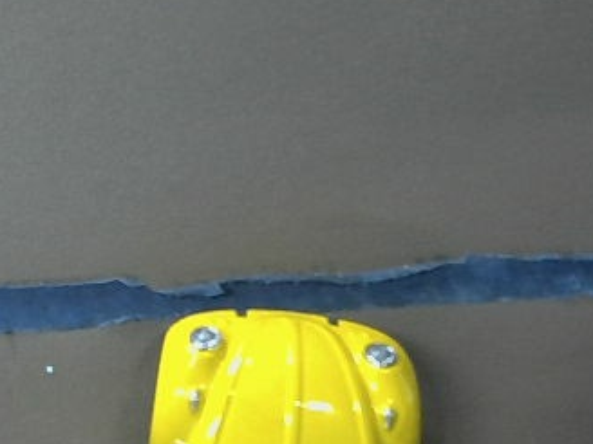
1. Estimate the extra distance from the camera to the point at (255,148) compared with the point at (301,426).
around 2.3 cm
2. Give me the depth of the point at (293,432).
around 14.3 cm
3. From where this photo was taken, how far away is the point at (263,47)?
around 16.5 cm
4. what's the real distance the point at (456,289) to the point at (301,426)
around 4.7 cm
